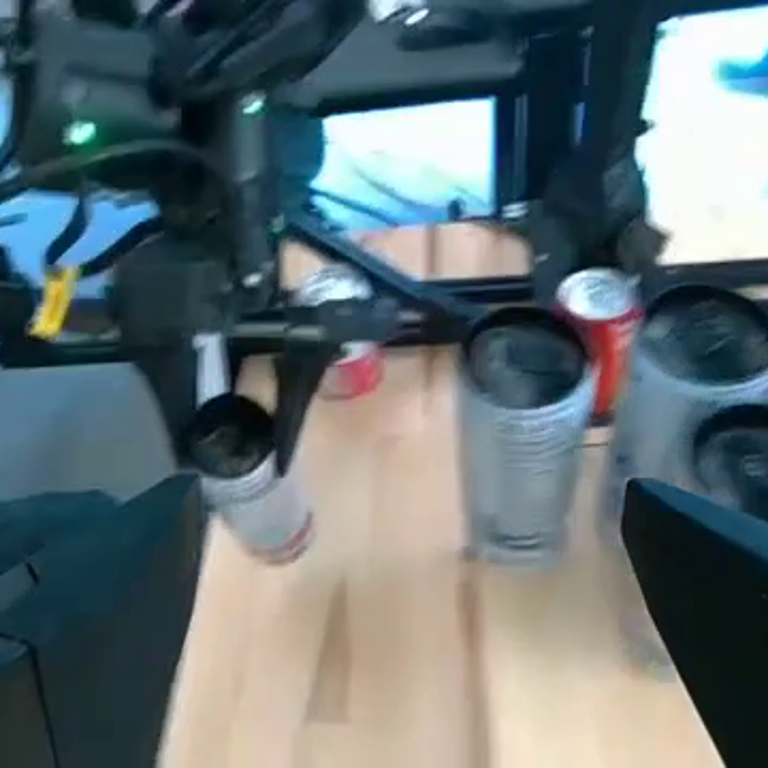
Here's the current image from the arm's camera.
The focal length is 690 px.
[request] Toward which side of the frame must the cola can at x=254, y=498 be moved to get to the silver can at x=525, y=382? Say left or right.
[reply] Right.
[request] Does a forward translation of 400 millimetres carry the gripper's fingertips past the point level with the cola can at x=254, y=498?
[reply] Yep.
[request] To reach the cola can at x=254, y=498 in this image, which way should the silver can at x=525, y=382 go vertically?
[reply] Down.
